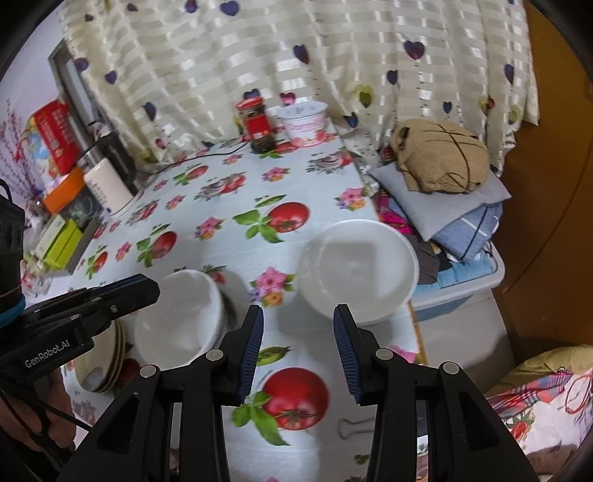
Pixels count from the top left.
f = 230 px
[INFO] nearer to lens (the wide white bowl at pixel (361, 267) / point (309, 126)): The wide white bowl at pixel (361, 267)
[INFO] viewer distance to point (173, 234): 39 cm
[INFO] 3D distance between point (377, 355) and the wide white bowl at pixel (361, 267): 17 cm
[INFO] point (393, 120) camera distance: 54 cm
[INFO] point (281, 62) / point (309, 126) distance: 23 cm
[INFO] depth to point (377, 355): 7 cm
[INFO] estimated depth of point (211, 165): 54 cm
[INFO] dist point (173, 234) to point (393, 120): 64 cm
